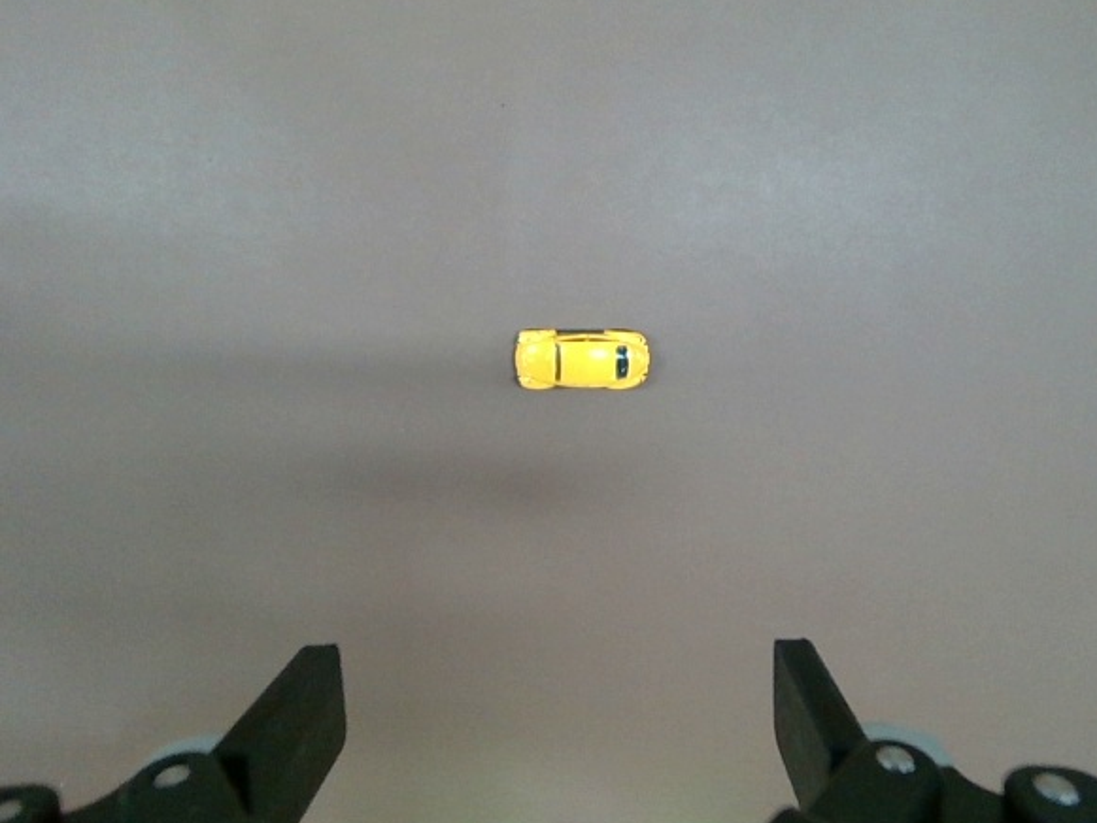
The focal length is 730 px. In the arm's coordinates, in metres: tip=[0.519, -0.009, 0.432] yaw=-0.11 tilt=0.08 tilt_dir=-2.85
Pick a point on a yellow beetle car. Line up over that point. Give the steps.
Yellow beetle car: at (580, 359)
Where the gripper would land: (630, 384)
Gap right in the picture ~ -0.038 m
Gap up in the picture ~ 0.020 m
Picture right, in the arm's axes = (cos(yaw), sin(yaw)) = (cos(-0.11), sin(-0.11)) = (0.994, -0.110)
Picture up, in the arm's axes = (-sin(yaw), cos(yaw)) = (0.110, 0.994)
Move = gap right * picture right + gap up * picture up = -0.038 * (0.994, -0.110) + 0.020 * (0.110, 0.994) = (-0.036, 0.024) m
New position = tip + move = (0.519, -0.009) + (-0.036, 0.024) = (0.483, 0.015) m
Distance to move = sqrt((-0.036)**2 + 0.024**2) = 0.043 m
Lined up before the move (within 0.02 m)? 0.043 >= 0.02, so no
